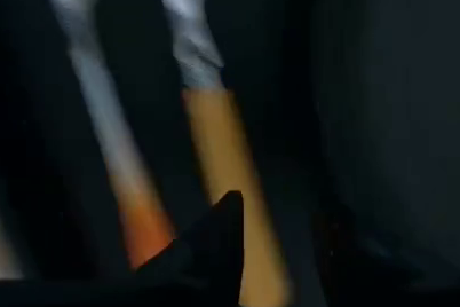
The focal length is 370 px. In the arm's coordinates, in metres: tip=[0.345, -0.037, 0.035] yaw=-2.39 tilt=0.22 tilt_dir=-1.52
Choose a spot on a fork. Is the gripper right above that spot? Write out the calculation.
Fork: at (137, 218)
Going straight down, the gripper lands at: (259, 175)
Offset right in the picture ≈ -0.049 m
Offset up in the picture ≈ -0.017 m
Picture right, in the arm's axes = (cos(yaw), sin(yaw)) = (cos(-2.39), sin(-2.39)) = (-0.731, -0.683)
Picture up, in the arm's axes = (-sin(yaw), cos(yaw)) = (0.683, -0.731)
Move = offset right * picture right + offset up * picture up = -0.049 * (-0.731, -0.683) + (-0.017) * (0.683, -0.731) = (0.024, 0.046) m
Target = tip + move = (0.345, -0.037) + (0.024, 0.046) = (0.369, 0.009) m
Distance to move = sqrt(0.024^2 + 0.046^2) = 0.052 m
Lined up (within 0.02 m)? 0.052 >= 0.02, so no
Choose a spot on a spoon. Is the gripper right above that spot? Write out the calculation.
Spoon: at (217, 149)
Going straight down, the gripper lands at: (259, 175)
Offset right in the picture ≈ -0.017 m
Offset up in the picture ≈ 0.011 m
Picture right, in the arm's axes = (cos(yaw), sin(yaw)) = (cos(-2.39), sin(-2.39)) = (-0.731, -0.683)
Picture up, in the arm's axes = (-sin(yaw), cos(yaw)) = (0.683, -0.731)
Move = offset right * picture right + offset up * picture up = -0.017 * (-0.731, -0.683) + 0.011 * (0.683, -0.731) = (0.020, 0.004) m
Target = tip + move = (0.345, -0.037) + (0.020, 0.004) = (0.365, -0.033) m
Distance to move = sqrt(0.020^2 + 0.004^2) = 0.02040 m
Lined up (within 0.02 m)? 0.02040 >= 0.02, so no
